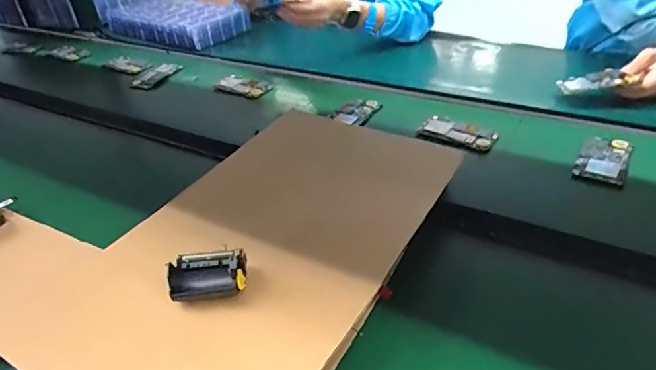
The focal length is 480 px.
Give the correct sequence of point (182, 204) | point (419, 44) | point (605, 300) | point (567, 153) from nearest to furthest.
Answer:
point (605, 300)
point (182, 204)
point (567, 153)
point (419, 44)

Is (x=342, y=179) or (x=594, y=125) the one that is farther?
(x=594, y=125)

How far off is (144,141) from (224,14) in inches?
14.61

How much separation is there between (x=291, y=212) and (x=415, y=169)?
16.9 centimetres

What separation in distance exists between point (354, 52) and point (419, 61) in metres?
0.16

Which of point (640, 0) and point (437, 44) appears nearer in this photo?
point (640, 0)

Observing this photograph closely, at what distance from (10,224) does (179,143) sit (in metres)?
0.46

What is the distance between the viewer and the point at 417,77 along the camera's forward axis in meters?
1.20

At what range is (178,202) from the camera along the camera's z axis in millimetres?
608

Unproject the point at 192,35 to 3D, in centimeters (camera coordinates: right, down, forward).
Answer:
(-31.4, -34.5, 111.0)

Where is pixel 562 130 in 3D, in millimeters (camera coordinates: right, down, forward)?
(367, -86, 753)

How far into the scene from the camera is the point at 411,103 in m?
0.97

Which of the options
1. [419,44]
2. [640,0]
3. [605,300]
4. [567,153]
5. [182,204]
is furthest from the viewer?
[419,44]

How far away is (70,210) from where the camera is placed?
141.5cm

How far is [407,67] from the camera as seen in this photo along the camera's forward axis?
1.15 m

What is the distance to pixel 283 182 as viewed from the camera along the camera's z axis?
0.60 meters

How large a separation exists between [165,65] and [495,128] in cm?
73.1

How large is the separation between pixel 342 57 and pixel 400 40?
0.16m

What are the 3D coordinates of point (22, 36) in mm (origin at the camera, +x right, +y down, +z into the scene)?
(-1055, -510, 1649)

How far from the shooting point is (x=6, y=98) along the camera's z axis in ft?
4.58

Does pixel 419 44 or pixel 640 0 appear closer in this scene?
pixel 640 0

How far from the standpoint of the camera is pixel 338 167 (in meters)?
0.61

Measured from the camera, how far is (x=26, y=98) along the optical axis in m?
1.37
